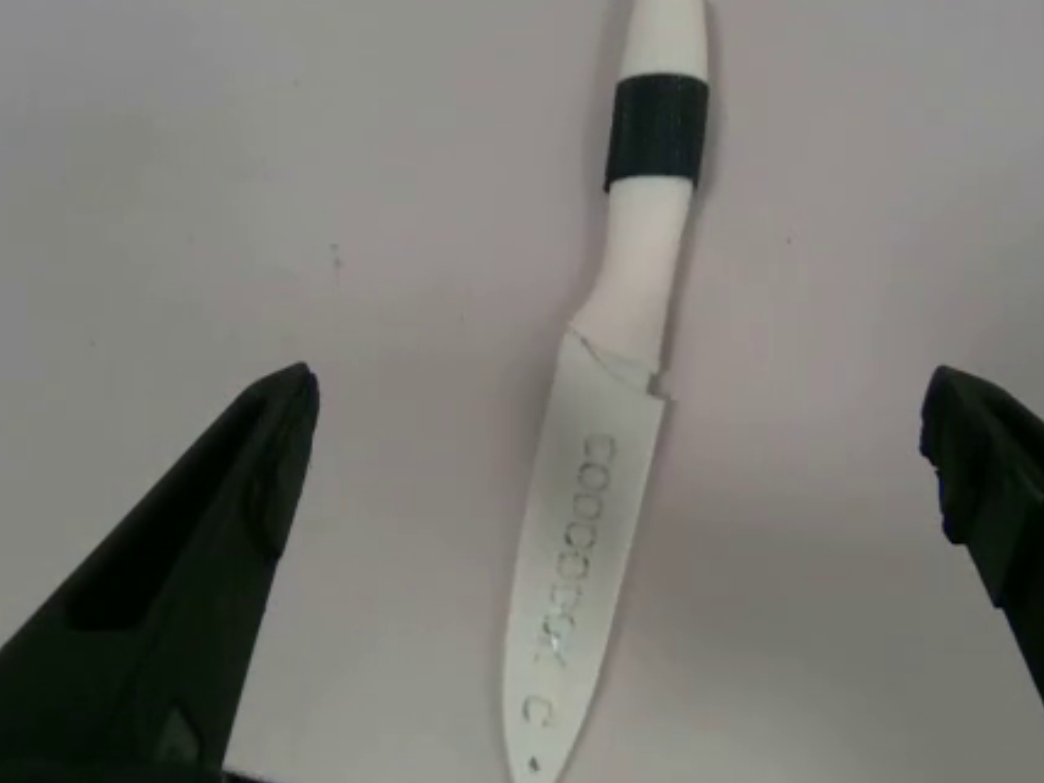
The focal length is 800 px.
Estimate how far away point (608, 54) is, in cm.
19.3
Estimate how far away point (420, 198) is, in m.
0.20
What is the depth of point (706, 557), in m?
0.19
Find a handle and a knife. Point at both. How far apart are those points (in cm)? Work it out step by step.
Handle: pixel (662, 89), depth ≈ 18.0 cm
Knife: pixel (603, 408), depth ≈ 18.1 cm
Offset in the image plane ≈ 7.4 cm
Depth offset = 18.1 - 18.0 = 0.1 cm
Total distance = sqrt(offset in the image plane^2 + depth offset^2) = sqrt(7.4^2 + 0.1^2) = 7.4 cm
